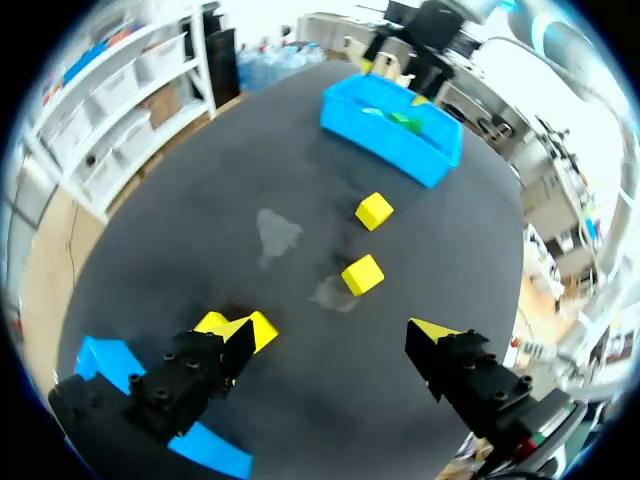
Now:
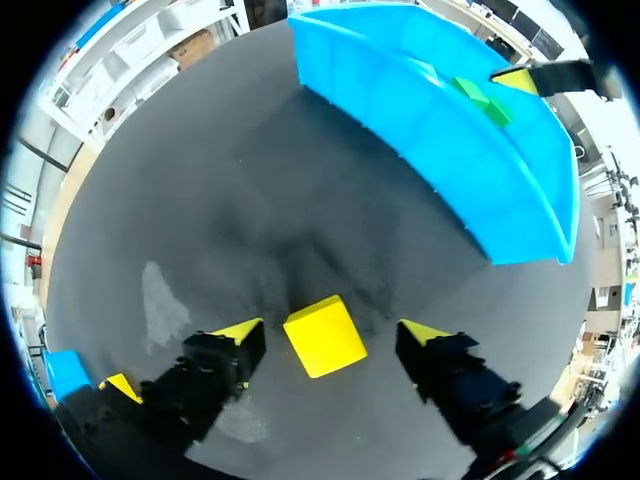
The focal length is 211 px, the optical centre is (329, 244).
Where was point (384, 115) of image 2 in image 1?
[368, 136]
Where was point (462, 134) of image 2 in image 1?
[400, 137]
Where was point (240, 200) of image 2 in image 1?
[314, 175]
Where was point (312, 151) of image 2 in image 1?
[339, 155]
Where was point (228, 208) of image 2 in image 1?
[309, 179]
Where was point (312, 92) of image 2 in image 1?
[329, 130]
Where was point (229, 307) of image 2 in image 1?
[323, 219]
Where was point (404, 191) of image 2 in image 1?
[381, 167]
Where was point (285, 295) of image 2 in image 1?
[349, 209]
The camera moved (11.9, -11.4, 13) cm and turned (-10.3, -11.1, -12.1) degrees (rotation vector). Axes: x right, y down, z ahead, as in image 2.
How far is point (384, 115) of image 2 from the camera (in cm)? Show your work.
In image 1: (368, 136)
Lens distortion: too large to triangulate
Estimated depth ≈ 11.3 cm
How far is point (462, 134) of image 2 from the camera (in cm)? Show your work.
In image 1: (400, 137)
Lens distortion: too large to triangulate
Estimated depth ≈ 8.0 cm
